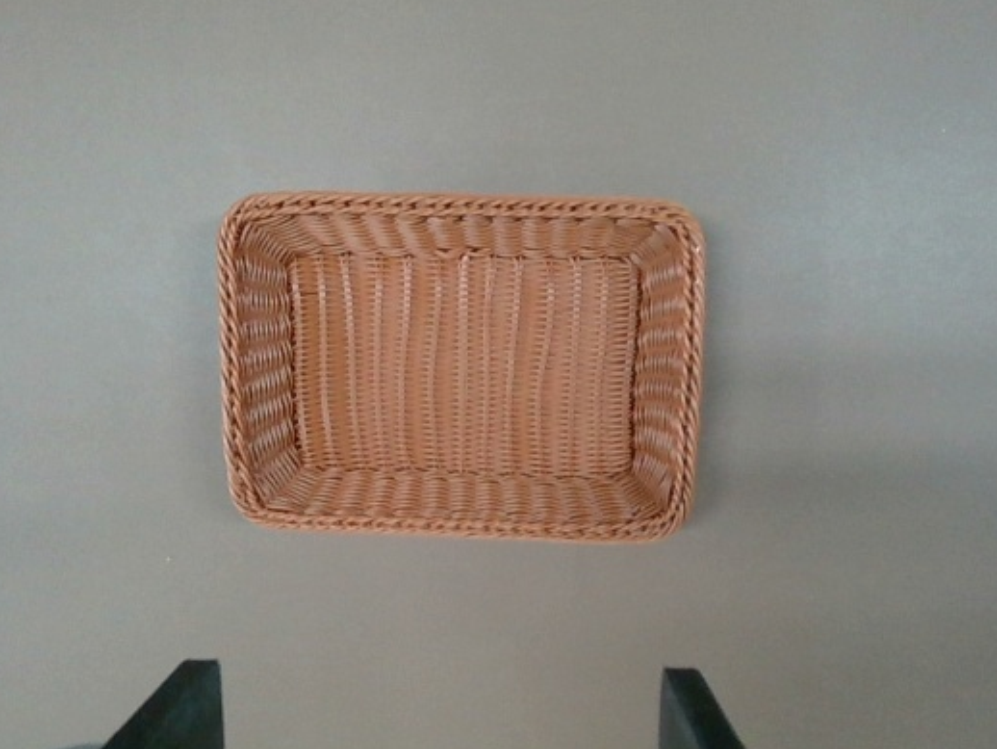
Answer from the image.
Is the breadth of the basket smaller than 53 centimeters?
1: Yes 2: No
1: Yes
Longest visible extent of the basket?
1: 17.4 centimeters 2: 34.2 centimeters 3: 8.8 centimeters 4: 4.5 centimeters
2: 34.2 centimeters
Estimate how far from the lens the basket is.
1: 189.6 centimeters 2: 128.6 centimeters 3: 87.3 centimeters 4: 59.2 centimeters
4: 59.2 centimeters
